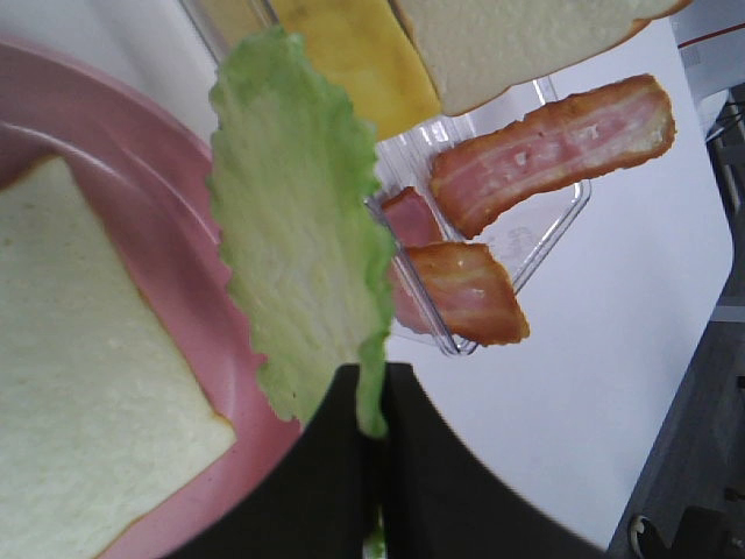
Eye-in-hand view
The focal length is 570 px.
Query: Trimming one side off the image so that the thin reddish-brown bacon strip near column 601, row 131 is cut out, which side goes, the left or right? Answer in JSON.
Result: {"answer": "right"}
Query: If the robot kept only the left half of the image, would the part of the plate near column 141, row 168 still be visible? Answer in JSON.
Result: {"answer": "yes"}
Query: Suppose a toy car drives from the plate near column 141, row 168 straight to the photo's right side. Does it have to cross the middle of the photo? Answer in JSON.
Result: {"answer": "yes"}
Query: If you swept your gaze across the photo from one side edge to the other, which edge, right or left, should you start from to reach the thin reddish-brown bacon strip as early as possible? Answer in JSON.
Result: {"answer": "right"}
